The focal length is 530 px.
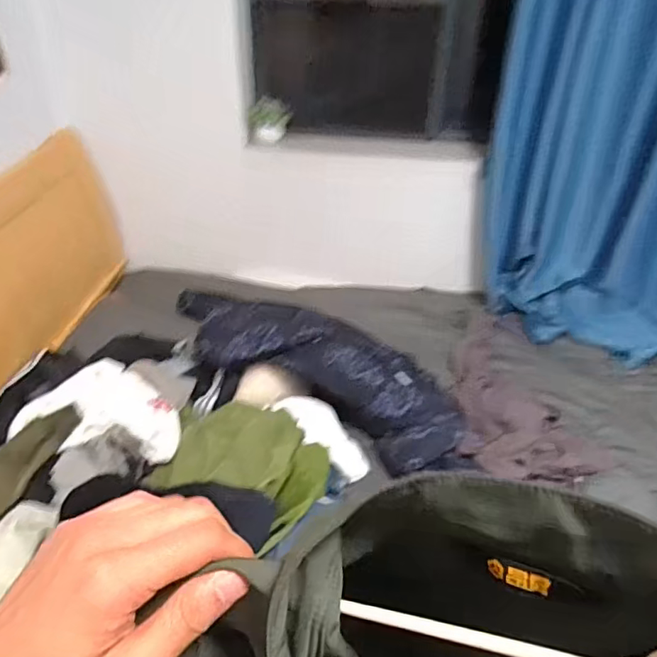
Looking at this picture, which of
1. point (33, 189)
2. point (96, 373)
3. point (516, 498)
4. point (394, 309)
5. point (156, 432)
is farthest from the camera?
point (394, 309)

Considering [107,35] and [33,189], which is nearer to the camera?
[33,189]

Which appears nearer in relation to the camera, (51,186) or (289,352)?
(289,352)

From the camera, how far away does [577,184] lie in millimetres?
1579

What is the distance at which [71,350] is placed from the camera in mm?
1489

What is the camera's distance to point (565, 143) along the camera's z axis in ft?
5.036

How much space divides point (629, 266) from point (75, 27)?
190.9cm

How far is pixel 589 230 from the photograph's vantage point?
1.652 metres

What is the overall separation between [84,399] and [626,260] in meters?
1.679

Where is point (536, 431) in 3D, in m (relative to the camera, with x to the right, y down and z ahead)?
(0.520, 0.257, 1.332)

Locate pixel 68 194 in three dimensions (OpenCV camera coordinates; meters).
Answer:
(-0.768, -0.397, 1.571)

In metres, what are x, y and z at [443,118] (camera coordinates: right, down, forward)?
(0.400, -0.727, 1.844)

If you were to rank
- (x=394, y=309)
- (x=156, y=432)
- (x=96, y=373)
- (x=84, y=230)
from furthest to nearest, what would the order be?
(x=394, y=309)
(x=84, y=230)
(x=96, y=373)
(x=156, y=432)

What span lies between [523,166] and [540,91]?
0.212 m

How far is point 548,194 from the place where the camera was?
1.612 m

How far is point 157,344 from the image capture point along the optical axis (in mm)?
1603

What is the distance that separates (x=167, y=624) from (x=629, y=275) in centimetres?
191.6

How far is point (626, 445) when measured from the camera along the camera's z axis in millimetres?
1468

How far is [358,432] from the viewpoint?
1.360 m

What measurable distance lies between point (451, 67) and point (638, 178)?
0.689 m

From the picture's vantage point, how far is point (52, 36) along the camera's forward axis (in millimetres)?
1558

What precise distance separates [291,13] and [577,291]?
1362 mm

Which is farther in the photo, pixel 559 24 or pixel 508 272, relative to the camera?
pixel 508 272
